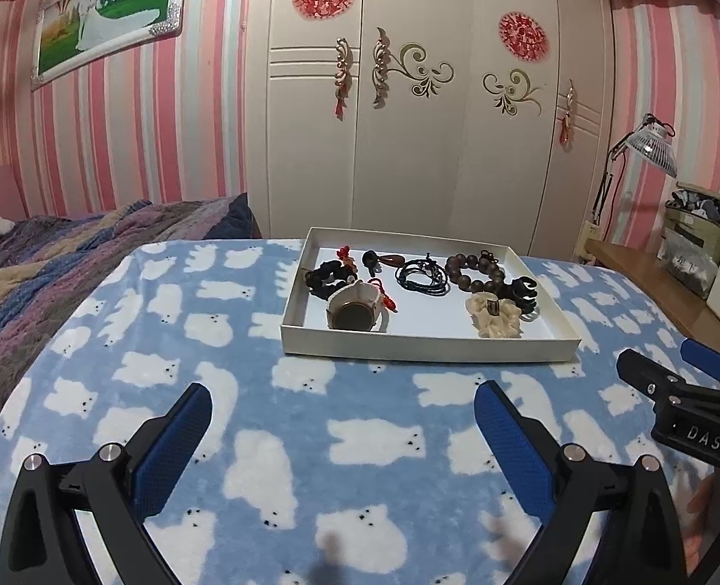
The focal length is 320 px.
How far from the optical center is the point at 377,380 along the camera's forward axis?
282 millimetres

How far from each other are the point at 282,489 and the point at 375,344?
0.152 meters

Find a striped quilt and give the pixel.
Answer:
(30, 287)

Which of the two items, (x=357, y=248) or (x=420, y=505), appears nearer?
(x=420, y=505)

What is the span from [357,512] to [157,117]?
1.992 metres

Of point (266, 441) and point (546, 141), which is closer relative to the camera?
point (266, 441)

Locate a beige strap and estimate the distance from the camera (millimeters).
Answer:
(353, 311), 309 millimeters

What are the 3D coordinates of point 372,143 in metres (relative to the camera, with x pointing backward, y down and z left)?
(-1.048, -0.525, -0.049)

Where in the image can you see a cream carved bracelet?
(494, 317)

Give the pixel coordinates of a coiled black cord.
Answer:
(422, 276)

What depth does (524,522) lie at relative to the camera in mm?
166

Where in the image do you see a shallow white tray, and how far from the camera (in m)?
(423, 351), 0.294 m

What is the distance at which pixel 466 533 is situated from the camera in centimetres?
16.3

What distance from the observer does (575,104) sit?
0.950m

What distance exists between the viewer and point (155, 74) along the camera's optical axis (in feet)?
3.953

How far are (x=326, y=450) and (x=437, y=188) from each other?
1117mm

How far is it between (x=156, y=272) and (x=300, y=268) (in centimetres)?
22.1

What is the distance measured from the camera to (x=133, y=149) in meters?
1.416

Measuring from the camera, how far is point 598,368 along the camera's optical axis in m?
0.307

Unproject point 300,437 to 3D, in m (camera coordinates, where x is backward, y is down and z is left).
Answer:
(-0.224, 0.111, 0.044)

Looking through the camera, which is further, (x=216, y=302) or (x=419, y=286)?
(x=419, y=286)

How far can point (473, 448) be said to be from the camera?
225 millimetres

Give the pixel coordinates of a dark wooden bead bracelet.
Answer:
(474, 272)
